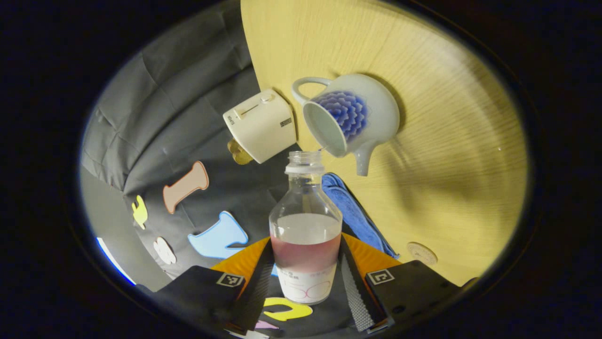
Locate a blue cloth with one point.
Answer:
[352, 212]

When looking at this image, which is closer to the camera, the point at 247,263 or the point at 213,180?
the point at 247,263

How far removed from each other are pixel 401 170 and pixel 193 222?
757mm

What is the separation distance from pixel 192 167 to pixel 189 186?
0.329 ft

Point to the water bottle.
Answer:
[305,235]

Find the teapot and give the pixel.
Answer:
[350, 115]

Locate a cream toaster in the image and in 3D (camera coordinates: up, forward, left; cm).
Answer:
[260,125], at (12.2, 32.0, 9.7)

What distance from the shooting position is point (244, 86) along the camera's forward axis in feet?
1.661

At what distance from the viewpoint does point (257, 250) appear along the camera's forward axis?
4.27 inches

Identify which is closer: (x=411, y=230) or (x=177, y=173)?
(x=411, y=230)

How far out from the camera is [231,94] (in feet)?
1.654

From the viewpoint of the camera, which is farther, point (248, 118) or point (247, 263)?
point (248, 118)

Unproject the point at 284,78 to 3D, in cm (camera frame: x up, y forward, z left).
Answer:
(22.3, 25.8, 3.8)

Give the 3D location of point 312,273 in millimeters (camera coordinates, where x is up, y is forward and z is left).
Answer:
(-100, 102, -9)

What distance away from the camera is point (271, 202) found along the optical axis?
1.748ft

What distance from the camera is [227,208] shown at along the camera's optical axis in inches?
20.44

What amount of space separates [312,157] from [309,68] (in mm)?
173

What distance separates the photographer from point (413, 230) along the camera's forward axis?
21.7 cm

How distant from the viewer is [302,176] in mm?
114

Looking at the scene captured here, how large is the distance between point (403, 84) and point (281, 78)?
0.885ft

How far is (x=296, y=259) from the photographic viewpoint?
10.1cm

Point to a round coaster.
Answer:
(422,253)
